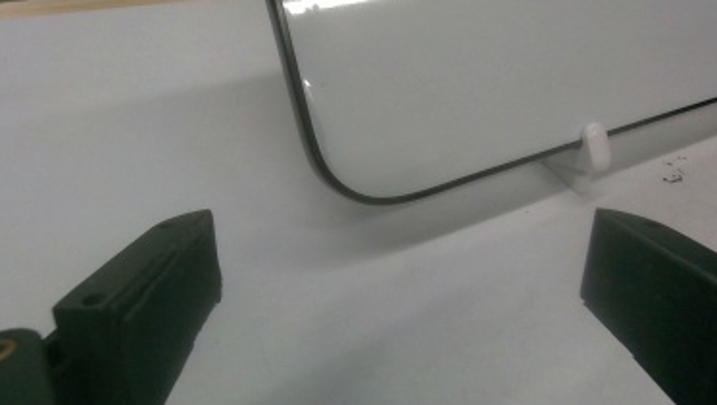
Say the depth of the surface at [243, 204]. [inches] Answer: About 7.8 in from the camera.
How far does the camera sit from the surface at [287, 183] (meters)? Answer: Approximately 0.208 m.
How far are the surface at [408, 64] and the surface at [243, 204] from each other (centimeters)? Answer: About 9.8 cm apart.
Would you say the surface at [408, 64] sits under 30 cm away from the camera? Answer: Yes.
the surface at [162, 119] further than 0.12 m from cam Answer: Yes.
